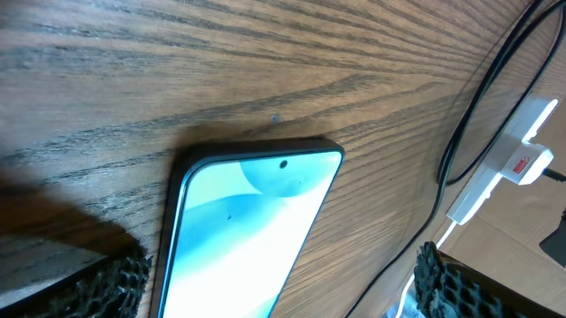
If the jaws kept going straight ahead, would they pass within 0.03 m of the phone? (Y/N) Y.
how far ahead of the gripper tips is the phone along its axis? About 0.019 m.
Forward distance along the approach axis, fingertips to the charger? About 0.248 m.
